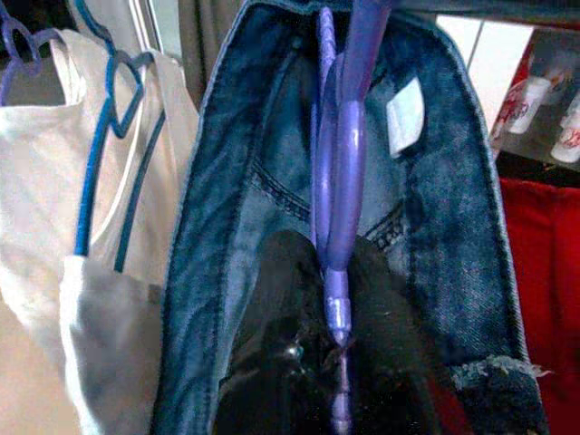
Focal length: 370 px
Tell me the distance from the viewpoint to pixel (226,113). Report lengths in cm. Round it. ~16 centimeters.
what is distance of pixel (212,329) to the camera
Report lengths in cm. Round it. ~18 centimeters.
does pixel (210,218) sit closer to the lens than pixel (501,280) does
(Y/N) N.
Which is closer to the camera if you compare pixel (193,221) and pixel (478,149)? Pixel (478,149).
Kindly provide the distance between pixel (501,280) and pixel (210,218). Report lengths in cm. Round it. ~12 centimeters.
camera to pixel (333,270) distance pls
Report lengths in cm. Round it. ~7 centimeters.
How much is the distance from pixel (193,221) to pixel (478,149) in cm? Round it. ~12 centimeters.
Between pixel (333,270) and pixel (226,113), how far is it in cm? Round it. ~11 centimeters.
